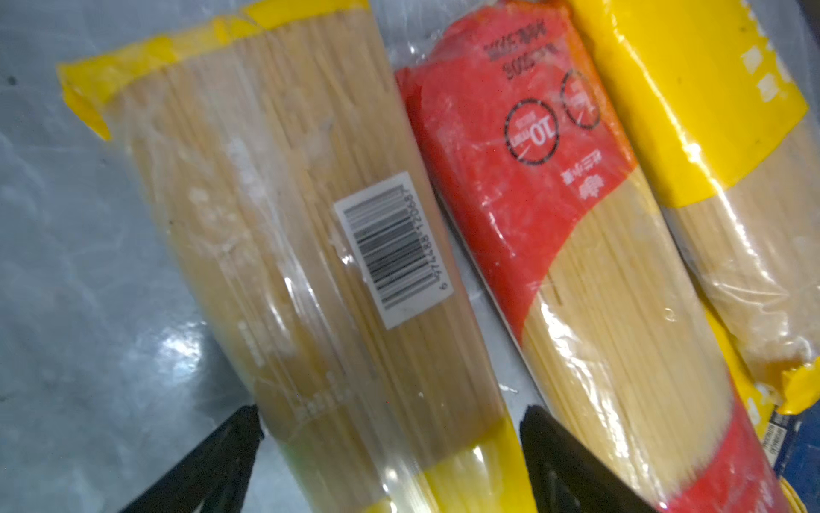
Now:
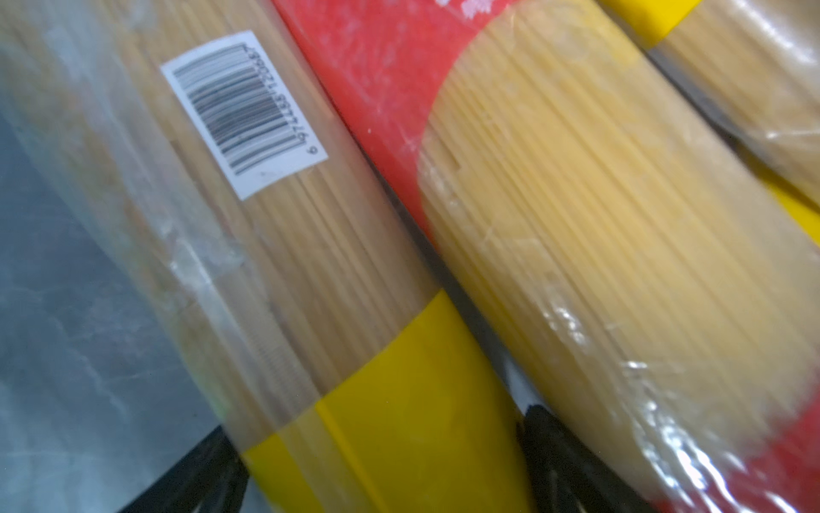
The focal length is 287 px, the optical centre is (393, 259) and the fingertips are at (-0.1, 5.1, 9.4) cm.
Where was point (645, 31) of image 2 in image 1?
[666, 200]
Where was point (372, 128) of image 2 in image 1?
[501, 263]
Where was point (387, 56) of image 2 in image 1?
[526, 217]
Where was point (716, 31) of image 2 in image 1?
[706, 218]
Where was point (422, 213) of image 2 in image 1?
[527, 333]
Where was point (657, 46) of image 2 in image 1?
[669, 210]
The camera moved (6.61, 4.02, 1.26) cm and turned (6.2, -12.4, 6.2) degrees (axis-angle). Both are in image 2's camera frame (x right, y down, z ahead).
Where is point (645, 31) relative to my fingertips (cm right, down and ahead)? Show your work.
Match in image 1: (666, 200)
Lens distortion: small
Corrected for the turn = (666, 200) rotated by (-6.2, 12.4, -6.2) degrees = (797, 180)
Disparity in x = 797 - 645 = 152 px
Pixels from centre = 797 - 393 = 404 px
Depth = (focal length * move right - pixels from centre * move ahead) / disparity = (287 * 6.61 - 404 * 1.26) / 152 = (1897.07 - 509.04) / 152 = 1388.03 / 152 = 9.1 cm
Right of the camera ~ 8.1 cm
Down from the camera ~ -6.8 cm
From the fingertips = (right, down, depth) - fingertips = (8.1, -6.8, 9.1) - (-0.1, 5.1, 9.4) = (8.2, -11.9, -0.3) cm
Is that point where the fingertips would close? no
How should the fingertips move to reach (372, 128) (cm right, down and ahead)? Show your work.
Match in image 1: (501, 263)
Lens distortion: small
Corrected for the turn = (501, 263) rotated by (-6.2, 12.4, -6.2) degrees = (582, 280)
Disparity in x = 582 - 372 = 210 px
Pixels from centre = 582 - 393 = 189 px
Depth = (focal length * move right - pixels from centre * move ahead) / disparity = (287 * 6.61 - 189 * 1.26) / 210 = (1897.07 - 238.14) / 210 = 1658.93 / 210 = 7.9 cm
Right of the camera ~ -0.6 cm
Down from the camera ~ -3.4 cm
From the fingertips = (right, down, depth) - fingertips = (-0.6, -3.4, 7.9) - (-0.1, 5.1, 9.4) = (-0.5, -8.5, -1.5) cm
Is that point where the fingertips would close? no
